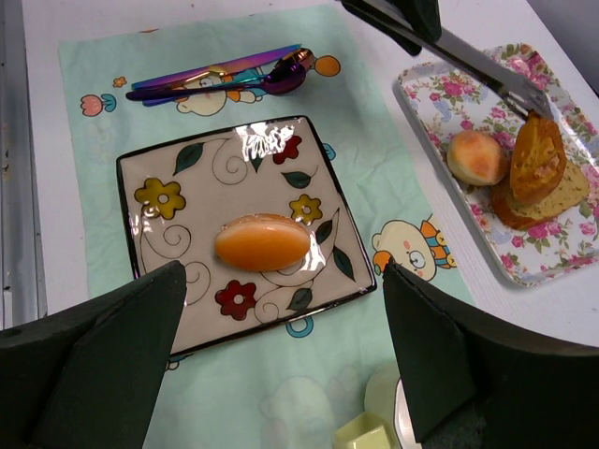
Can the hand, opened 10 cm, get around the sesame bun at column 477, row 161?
Yep.
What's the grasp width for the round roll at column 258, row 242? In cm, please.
The real width of the round roll at column 258, row 242 is roughly 5.2 cm.
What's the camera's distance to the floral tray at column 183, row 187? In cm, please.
In camera coordinates, the floral tray at column 183, row 187 has a depth of 37.7 cm.
